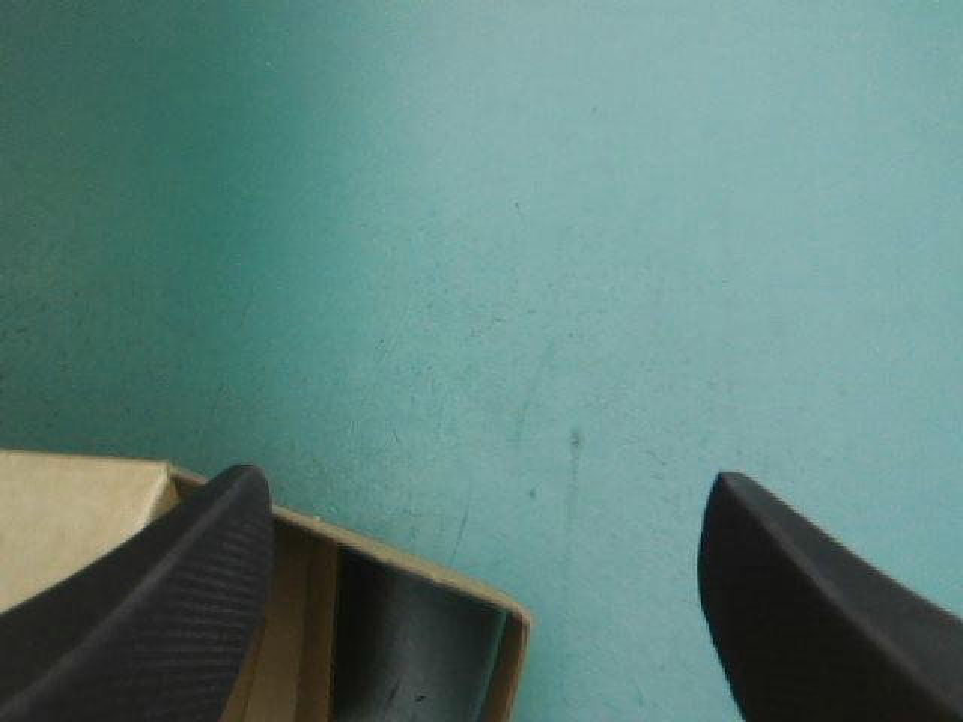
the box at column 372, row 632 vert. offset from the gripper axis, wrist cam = 19.3 cm down
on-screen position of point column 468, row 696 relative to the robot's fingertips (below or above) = below
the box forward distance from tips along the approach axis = 18.2 cm
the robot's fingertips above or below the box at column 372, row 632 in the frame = above
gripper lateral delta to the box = 5.4 cm to the left
